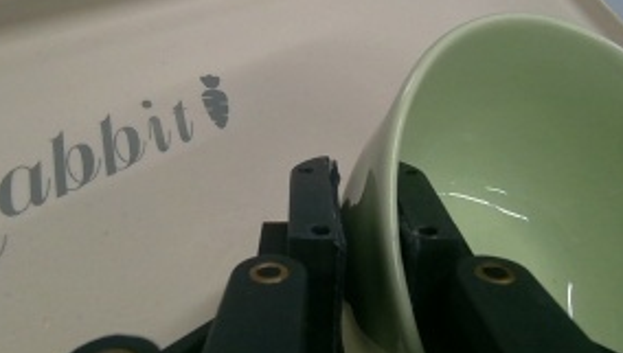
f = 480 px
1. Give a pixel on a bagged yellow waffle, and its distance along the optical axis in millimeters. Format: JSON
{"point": null, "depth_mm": null}
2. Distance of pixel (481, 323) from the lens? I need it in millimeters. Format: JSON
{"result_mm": 61}
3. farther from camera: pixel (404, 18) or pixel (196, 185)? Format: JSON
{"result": "pixel (404, 18)"}
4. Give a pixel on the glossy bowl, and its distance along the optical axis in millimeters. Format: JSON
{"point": [584, 180], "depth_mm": 148}
